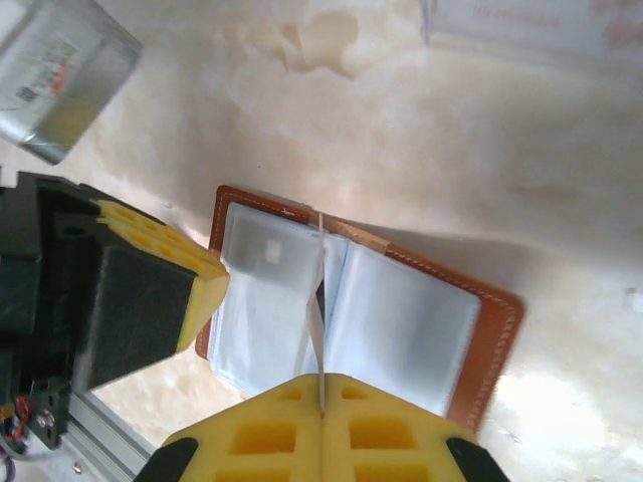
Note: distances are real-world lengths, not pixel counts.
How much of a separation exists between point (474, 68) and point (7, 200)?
0.539ft

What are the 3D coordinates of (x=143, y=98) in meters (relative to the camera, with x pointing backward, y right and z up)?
(-0.235, -0.107, 0.088)

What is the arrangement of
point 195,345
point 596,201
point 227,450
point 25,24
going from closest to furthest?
point 227,450 → point 25,24 → point 596,201 → point 195,345

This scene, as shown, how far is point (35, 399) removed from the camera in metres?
0.350

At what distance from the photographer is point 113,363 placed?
0.463 ft

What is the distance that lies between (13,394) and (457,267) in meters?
0.153

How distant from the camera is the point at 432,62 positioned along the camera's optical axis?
0.499 feet

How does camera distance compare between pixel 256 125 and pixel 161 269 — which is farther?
pixel 256 125

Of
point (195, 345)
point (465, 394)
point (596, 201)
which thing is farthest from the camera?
point (195, 345)

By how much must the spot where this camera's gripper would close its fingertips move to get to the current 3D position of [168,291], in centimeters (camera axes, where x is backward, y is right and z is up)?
(-5.1, -5.7, 1.8)

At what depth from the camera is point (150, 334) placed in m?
0.146

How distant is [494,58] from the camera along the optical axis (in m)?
0.142

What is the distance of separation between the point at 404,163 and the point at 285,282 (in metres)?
0.077

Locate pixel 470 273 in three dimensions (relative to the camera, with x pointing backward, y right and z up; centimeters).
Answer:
(-15.7, 5.9, -1.1)

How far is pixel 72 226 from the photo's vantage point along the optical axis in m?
0.129

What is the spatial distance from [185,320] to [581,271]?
0.483 ft

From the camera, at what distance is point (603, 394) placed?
0.140 meters

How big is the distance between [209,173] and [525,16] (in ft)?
0.527

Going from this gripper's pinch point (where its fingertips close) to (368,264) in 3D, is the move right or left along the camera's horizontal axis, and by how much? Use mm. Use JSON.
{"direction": "right", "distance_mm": 19}

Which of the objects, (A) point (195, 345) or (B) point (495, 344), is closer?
(B) point (495, 344)

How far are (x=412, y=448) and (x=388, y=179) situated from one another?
12.2 cm

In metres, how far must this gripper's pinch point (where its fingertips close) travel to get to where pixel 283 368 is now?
0.105

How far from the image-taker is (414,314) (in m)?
0.153

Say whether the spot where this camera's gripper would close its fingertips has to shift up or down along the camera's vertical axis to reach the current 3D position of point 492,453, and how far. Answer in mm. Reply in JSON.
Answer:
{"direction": "down", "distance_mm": 51}

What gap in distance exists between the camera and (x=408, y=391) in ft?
0.521

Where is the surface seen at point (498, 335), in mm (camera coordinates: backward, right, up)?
(-144, 65, -33)

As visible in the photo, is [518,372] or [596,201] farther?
[518,372]
